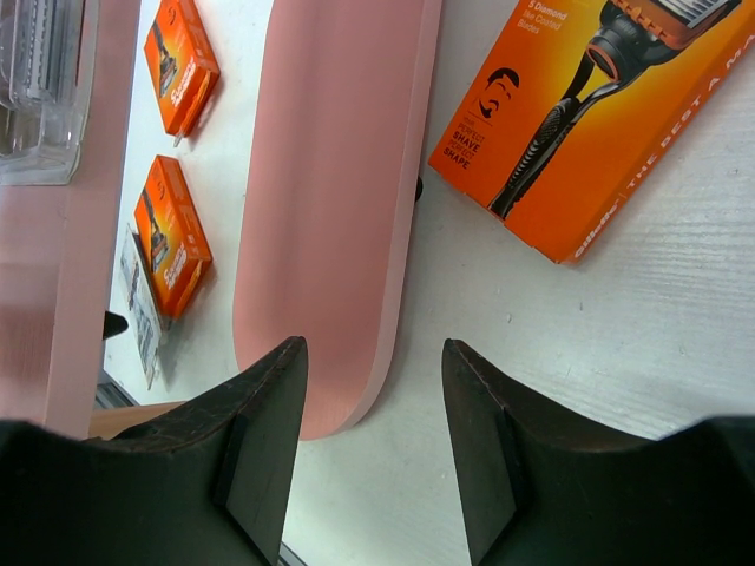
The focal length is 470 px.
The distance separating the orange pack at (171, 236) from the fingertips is 438 millimetres.
